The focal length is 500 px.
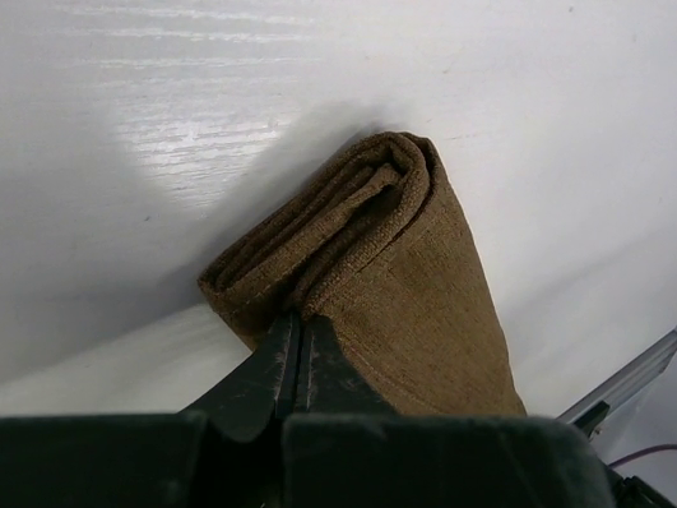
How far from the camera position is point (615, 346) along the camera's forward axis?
1.654 feet

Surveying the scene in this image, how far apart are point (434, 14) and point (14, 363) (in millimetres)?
152

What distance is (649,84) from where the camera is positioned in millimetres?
269

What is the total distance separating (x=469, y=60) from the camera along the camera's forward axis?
0.565ft

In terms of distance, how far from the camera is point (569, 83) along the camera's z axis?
8.63 inches

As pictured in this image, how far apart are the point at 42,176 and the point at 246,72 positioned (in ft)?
0.17

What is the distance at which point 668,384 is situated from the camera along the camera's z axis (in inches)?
28.64

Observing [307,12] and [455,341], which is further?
[455,341]

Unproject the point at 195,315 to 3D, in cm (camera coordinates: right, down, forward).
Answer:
(-4.3, 1.9, 14.9)

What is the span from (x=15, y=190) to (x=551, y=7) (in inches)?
7.30

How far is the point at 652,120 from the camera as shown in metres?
0.29

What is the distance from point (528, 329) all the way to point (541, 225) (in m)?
0.09

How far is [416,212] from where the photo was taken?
0.16 meters

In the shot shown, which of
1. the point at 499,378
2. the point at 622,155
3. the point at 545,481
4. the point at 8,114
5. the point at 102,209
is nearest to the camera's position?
the point at 545,481

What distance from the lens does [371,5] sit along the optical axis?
0.451 ft

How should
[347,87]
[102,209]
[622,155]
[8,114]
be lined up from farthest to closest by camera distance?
[622,155] → [347,87] → [102,209] → [8,114]

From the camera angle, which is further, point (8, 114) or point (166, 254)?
point (166, 254)

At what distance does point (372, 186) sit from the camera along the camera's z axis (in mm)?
151

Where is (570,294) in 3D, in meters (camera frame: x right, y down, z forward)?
(0.160, 0.028, 0.346)

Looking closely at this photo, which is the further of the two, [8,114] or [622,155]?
[622,155]

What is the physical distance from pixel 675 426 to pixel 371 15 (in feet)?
2.73

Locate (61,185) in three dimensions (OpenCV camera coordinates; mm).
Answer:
(-61, -15, 108)

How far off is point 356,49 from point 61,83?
0.08 metres
